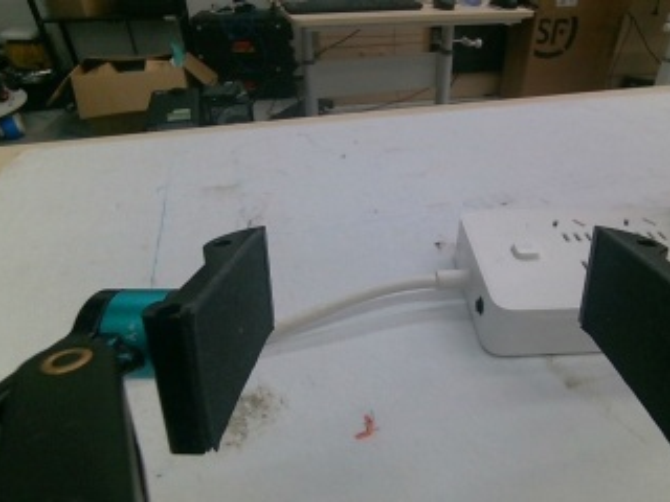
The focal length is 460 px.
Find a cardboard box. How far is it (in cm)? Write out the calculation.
Position in the image: (562, 42)
Edges: (507, 49), (614, 49)
Span in pixels = 614 - 507 = 107 px
Actual span ≈ 59.3 cm
Depth = focal length * actual span / span in pixels = 460 * 59.3 / 107 = 254.9 cm
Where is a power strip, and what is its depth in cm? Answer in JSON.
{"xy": [524, 245], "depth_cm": 23.2}
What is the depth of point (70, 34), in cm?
260.2
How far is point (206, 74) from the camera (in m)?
2.420
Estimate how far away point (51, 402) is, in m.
0.054
